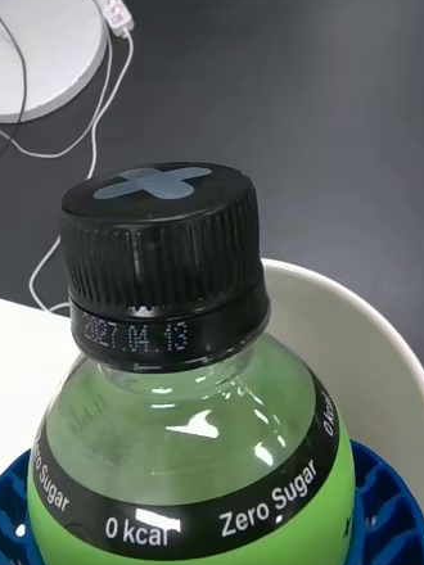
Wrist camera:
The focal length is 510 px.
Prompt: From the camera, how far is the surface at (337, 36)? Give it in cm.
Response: 147.7 cm

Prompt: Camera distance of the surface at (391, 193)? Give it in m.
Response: 1.278 m

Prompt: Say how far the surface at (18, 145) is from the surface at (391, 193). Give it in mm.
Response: 1101 mm

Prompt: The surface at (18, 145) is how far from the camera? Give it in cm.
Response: 154.0 cm

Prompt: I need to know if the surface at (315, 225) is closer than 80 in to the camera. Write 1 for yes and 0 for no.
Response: 1

